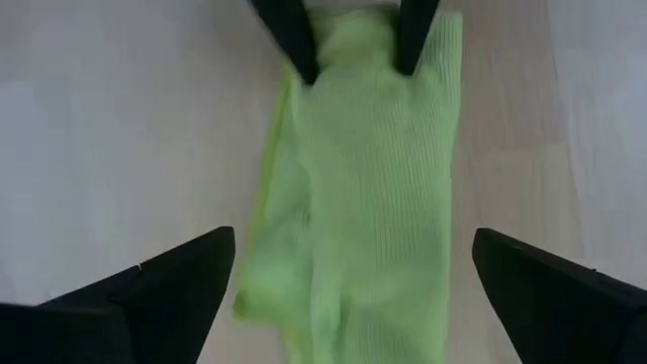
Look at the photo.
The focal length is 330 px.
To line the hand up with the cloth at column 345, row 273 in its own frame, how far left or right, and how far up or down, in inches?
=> left 0.1, then down 1.0
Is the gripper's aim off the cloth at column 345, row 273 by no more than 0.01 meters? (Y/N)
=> N.
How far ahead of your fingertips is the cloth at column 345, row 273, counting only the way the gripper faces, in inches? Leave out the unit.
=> 0.7
